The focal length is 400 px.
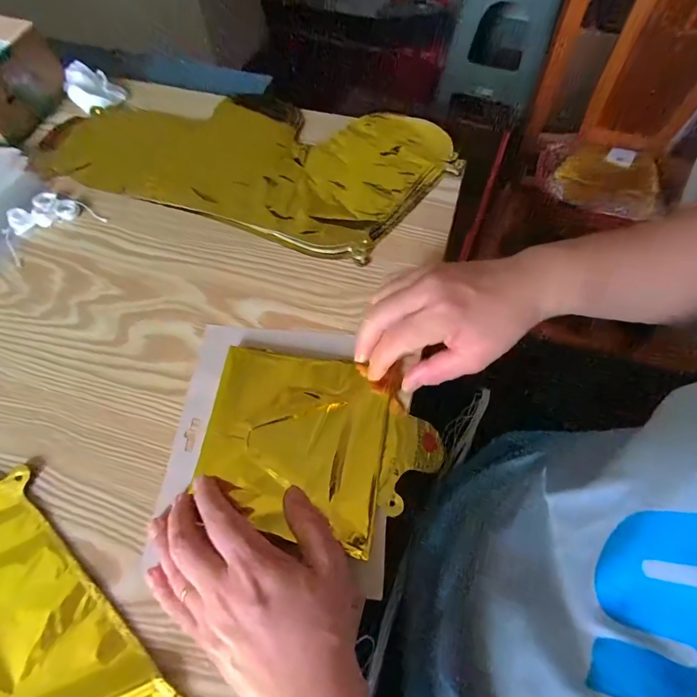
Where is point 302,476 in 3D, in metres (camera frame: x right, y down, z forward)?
(-0.034, 0.093, 0.294)

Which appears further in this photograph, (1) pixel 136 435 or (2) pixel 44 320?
(2) pixel 44 320

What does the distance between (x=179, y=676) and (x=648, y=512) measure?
28.0cm

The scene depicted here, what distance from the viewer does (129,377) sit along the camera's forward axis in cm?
33.8

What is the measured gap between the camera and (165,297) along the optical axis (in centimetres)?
37.3

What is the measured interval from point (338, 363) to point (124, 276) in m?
0.227

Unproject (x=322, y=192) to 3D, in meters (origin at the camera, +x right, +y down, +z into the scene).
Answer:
(-0.027, -0.163, 0.422)

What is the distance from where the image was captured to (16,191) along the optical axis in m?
0.426

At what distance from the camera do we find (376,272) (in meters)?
0.378

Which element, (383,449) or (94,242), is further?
(94,242)

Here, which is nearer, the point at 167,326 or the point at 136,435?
the point at 136,435

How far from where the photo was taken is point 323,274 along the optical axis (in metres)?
0.381

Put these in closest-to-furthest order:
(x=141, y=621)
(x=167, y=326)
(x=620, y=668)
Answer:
1. (x=620, y=668)
2. (x=141, y=621)
3. (x=167, y=326)

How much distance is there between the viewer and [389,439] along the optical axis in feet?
1.015

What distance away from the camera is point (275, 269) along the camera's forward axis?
1.269 feet

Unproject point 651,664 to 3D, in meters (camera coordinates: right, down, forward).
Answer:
(0.119, 0.124, 0.158)

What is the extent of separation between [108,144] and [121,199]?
3.29 inches

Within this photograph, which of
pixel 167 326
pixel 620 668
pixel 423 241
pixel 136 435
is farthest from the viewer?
pixel 423 241

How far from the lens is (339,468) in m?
0.298

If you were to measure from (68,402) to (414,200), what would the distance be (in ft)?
1.212

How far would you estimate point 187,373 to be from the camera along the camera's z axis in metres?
0.338

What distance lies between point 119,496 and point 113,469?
0.069ft

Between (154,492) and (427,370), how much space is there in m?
0.219
